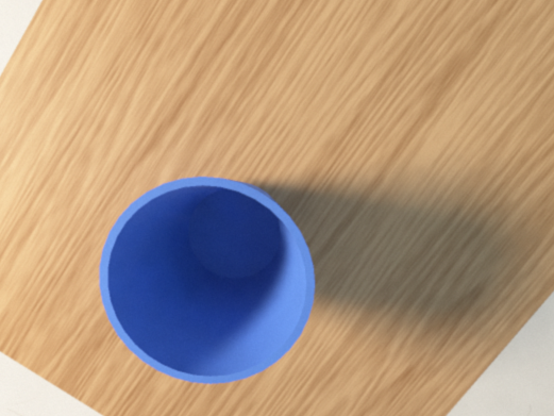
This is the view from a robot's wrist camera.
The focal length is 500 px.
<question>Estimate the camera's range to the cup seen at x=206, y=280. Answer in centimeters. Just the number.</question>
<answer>25.0</answer>
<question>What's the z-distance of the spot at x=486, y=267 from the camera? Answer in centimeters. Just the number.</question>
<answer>25.9</answer>
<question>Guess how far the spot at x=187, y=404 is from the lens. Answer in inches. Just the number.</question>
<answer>11.0</answer>
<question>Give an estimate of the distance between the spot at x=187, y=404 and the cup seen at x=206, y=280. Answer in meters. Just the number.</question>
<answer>0.082</answer>
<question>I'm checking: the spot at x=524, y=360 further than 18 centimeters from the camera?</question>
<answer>Yes</answer>
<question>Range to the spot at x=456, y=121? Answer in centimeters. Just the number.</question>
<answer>24.7</answer>
